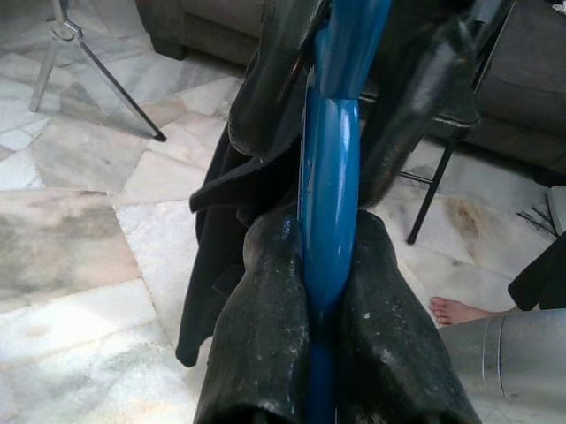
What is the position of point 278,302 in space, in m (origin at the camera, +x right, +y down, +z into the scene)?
(-0.001, 0.015, 0.060)

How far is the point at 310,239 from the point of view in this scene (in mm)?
70

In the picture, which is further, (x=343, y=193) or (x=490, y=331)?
(x=490, y=331)

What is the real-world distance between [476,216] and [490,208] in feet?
0.25

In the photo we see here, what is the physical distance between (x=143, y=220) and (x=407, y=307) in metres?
0.94

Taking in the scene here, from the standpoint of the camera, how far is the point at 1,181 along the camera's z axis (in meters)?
0.92

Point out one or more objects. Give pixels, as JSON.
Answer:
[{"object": "blue hanger", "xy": [332, 132]}]

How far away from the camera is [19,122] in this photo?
3.459 feet

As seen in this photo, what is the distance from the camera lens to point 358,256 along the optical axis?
0.07 meters

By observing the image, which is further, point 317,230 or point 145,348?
point 145,348

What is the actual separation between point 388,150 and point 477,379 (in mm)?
285

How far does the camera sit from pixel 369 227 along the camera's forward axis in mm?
82

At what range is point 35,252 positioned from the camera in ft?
2.69

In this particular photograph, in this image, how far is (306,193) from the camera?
0.236 feet

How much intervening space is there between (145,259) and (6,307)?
0.940ft

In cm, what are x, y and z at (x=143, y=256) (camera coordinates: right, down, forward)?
(-33.9, 10.7, 85.2)

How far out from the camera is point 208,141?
1126mm

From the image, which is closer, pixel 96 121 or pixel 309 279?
pixel 309 279
